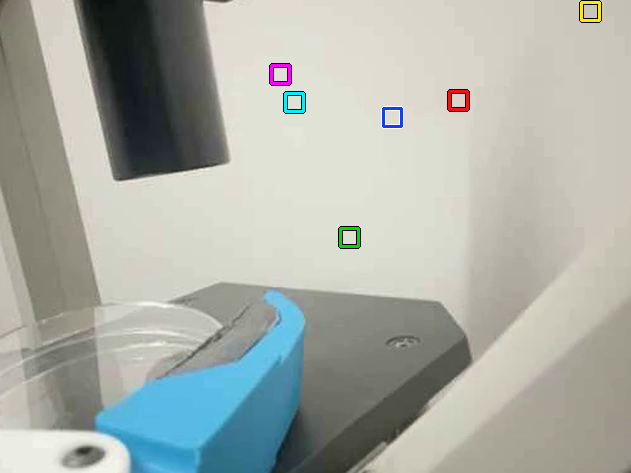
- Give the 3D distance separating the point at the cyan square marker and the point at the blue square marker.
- About 6 centimeters.
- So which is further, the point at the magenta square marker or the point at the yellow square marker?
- The point at the magenta square marker is further away.
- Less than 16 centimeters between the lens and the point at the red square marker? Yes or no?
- no
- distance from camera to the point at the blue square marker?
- Estimated at 31 centimeters.
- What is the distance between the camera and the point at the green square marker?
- Roughly 34 centimeters from the viewpoint.
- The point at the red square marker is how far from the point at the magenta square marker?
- Approximately 10 centimeters.
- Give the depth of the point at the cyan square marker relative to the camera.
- It's roughly 33 centimeters from the lens.
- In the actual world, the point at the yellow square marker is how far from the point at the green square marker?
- About 16 centimeters.
